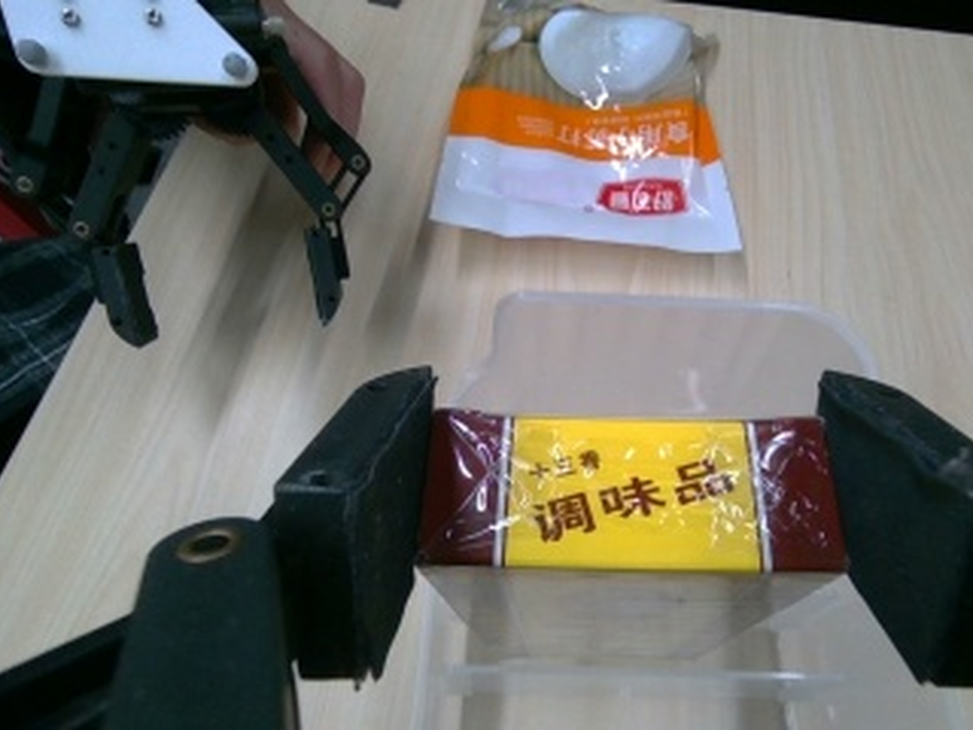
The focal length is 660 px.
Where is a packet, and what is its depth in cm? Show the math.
Position in the image: (579, 147)
Edge pixels: (453, 111), (713, 133)
Size in the image = √((713 − 453)² + (133 − 111)²) = 261 px
True size ≈ 14.2 cm
Depth = focal length × true size ÷ size in the image = 660 × 14.2 ÷ 261 = 35.9 cm
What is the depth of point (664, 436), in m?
0.086
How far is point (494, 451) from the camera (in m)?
0.085
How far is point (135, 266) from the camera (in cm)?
25.7
